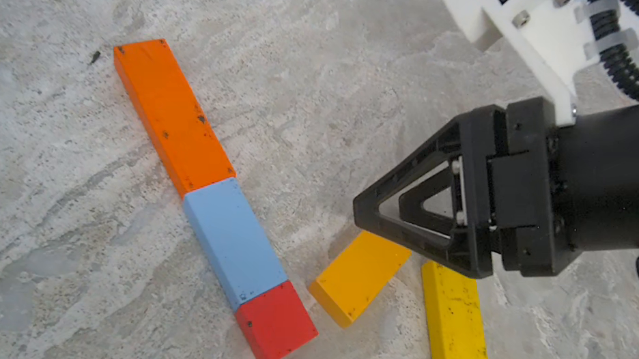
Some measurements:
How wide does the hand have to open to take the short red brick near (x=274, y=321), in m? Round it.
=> 0.03 m.
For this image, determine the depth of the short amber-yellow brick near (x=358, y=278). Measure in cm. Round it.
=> 25 cm.
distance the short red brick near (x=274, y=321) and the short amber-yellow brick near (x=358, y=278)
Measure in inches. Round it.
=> 2 in.
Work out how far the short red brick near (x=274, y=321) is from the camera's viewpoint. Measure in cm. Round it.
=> 22 cm.
